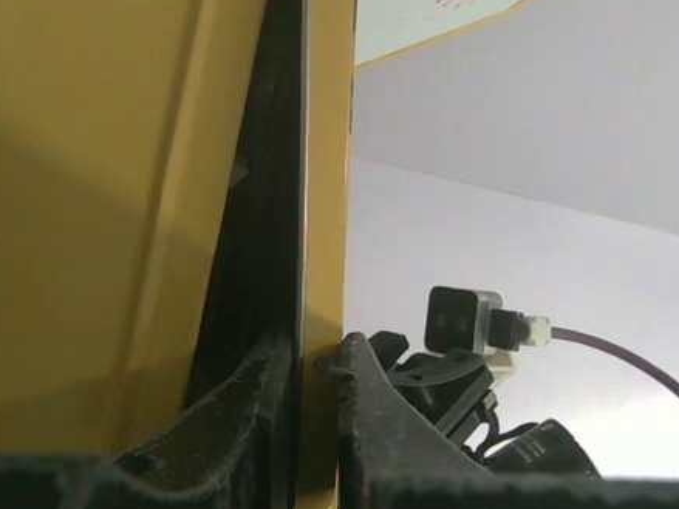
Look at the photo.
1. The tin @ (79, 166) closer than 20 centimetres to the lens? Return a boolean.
True
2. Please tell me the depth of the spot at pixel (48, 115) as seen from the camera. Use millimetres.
126
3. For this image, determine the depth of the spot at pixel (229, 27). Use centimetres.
13.6
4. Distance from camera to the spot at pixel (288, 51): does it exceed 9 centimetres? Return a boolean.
True
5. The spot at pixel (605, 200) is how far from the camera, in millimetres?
864
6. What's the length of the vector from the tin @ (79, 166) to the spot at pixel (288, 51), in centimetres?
4.7
